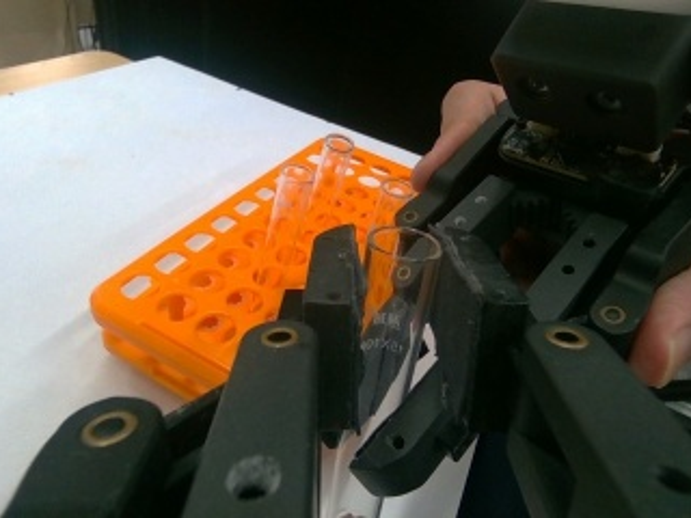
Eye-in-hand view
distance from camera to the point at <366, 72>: 113 centimeters
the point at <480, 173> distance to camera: 15 centimeters
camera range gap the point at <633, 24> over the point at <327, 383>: 2 centimeters
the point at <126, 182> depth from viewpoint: 37 centimeters
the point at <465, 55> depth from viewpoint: 99 centimeters
